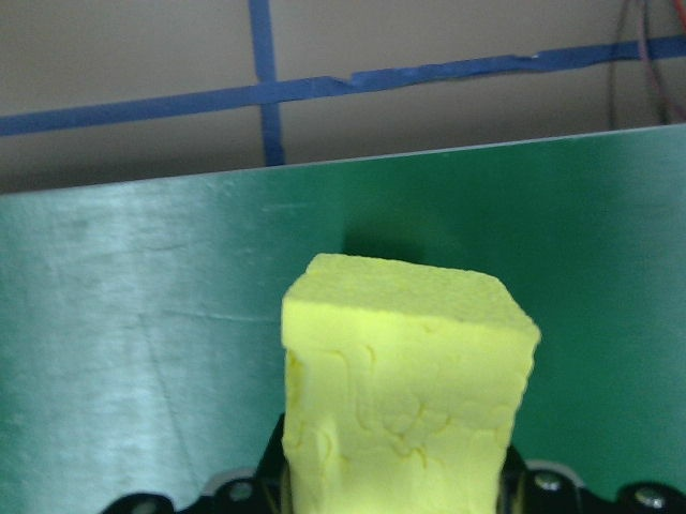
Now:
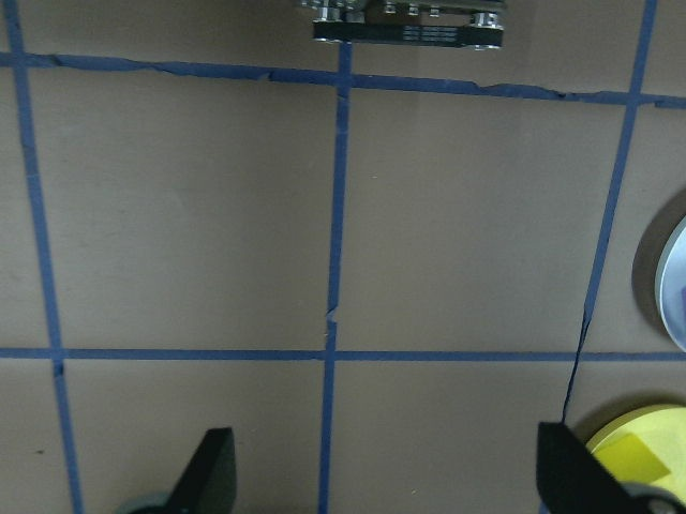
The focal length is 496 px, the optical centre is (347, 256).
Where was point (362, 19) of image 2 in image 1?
out of view
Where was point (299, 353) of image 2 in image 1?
out of view
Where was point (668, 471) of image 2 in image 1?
out of view
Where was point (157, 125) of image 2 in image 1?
out of view
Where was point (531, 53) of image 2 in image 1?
out of view
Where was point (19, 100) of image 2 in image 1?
out of view
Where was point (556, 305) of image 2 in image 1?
out of view
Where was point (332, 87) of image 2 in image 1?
out of view
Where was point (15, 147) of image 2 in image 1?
out of view
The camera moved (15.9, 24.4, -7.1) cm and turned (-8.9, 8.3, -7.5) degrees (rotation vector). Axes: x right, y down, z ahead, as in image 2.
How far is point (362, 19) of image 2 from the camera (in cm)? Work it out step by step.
Match in image 1: out of view, so can't triangulate
Depth ≈ 33.3 cm
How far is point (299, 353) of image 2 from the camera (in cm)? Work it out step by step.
Match in image 1: out of view, so can't triangulate
Depth ≈ 45.3 cm
